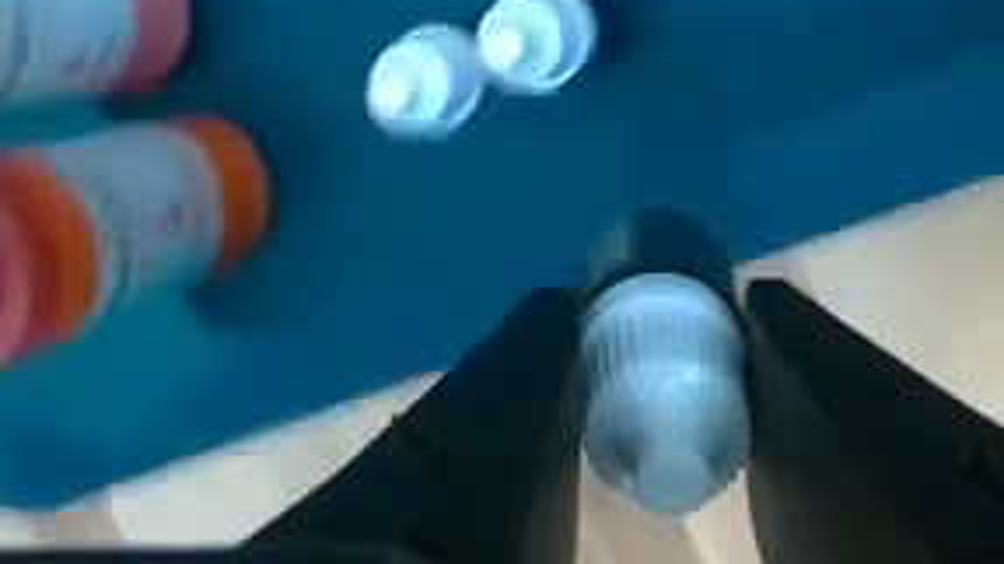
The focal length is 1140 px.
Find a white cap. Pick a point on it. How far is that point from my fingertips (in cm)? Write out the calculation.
Where the fingertips would meet: pixel (674, 343), depth ≈ 11.0 cm
White cap: pixel (666, 355), depth ≈ 9.4 cm
Ahead = object depth - fingertip depth = 9.4 - 11.0 = -1.6 cm
Right of the fingertips ≈ -0.2 cm
Down from the fingertips ≈ -0.2 cm
Straight-line distance = √(ahead² + right² + down²) = √((-1.6)² + (-0.2)² + (-0.2)²) = 1.6 cm
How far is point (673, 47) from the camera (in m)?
0.219
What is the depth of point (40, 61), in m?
0.198
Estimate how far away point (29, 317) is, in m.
0.175
